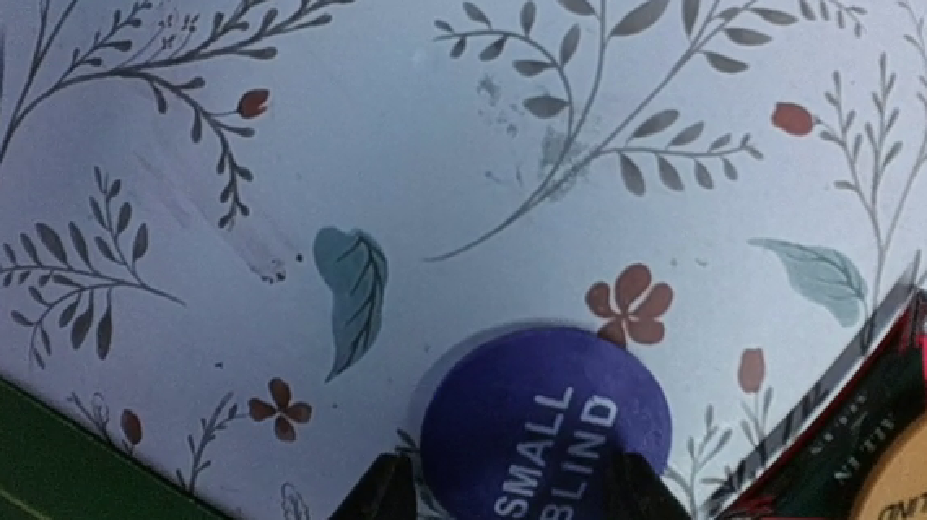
Q1. The orange round disc at [926, 488] right of the gripper? Reply YES or NO.
A1. YES

Q2. Given the wrist camera frame, should the end effector be moved up or down to point directly at the blue disc at [529, 416]? Answer in a sentence.
A2. In the wrist camera frame, the gripper points at the blue disc at [529, 416] by going up.

Q3. In the eye-in-hand camera, how far vertically is the orange round disc at [926, 488] from the gripper's approach line? Answer in a sentence.
A3. From the hand camera's perspective, the orange round disc at [926, 488] is offset from the gripper centerline by 9 mm down.

